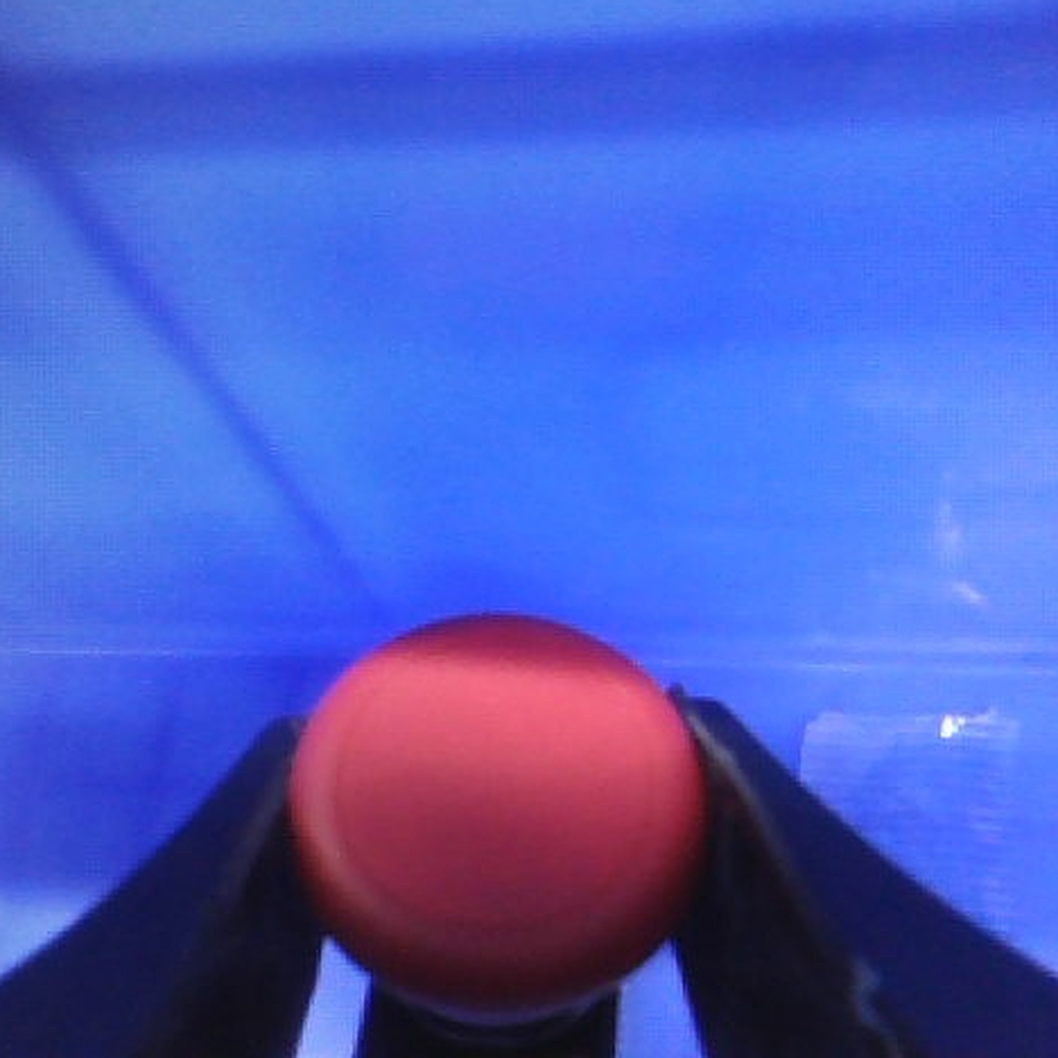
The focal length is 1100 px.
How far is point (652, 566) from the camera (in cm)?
14.1
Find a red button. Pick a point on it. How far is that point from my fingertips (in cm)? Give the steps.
Where the fingertips would meet: pixel (496, 792), depth ≈ 11.7 cm
Red button: pixel (498, 776), depth ≈ 9.0 cm
Ahead = object depth - fingertip depth = 9.0 - 11.7 = -2.7 cm
Right of the fingertips ≈ 0.0 cm
Down from the fingertips ≈ -0.9 cm
Distance = sqrt(ahead^2 + right^2 + down^2) = sqrt((-2.7)^2 + 0.0^2 + (-0.9)^2) = 2.8 cm
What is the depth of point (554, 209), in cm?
8.0
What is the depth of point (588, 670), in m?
0.097
